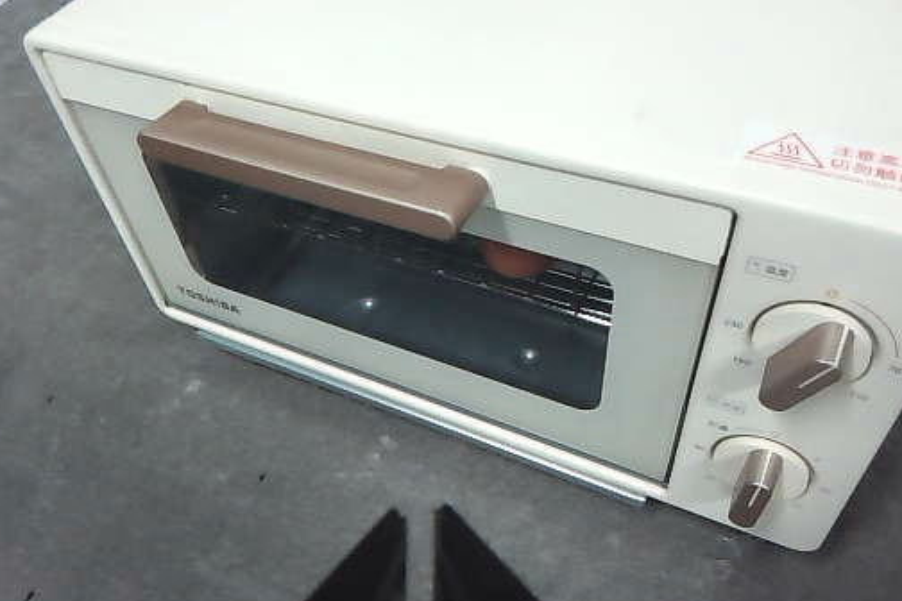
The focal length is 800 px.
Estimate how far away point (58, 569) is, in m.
0.400
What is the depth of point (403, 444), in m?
0.430
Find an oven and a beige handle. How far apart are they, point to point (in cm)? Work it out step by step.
Oven: at (546, 76), depth ≈ 28.2 cm
Beige handle: at (312, 170), depth ≈ 28.2 cm
Gap across the image ≈ 8.8 cm
Depth gap = 28.2 − 28.2 = 0.0 cm
Total distance = √(gap across the image² + depth gap²) = √(8.8² + 0.0²) = 8.8 cm
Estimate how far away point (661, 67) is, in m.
0.279
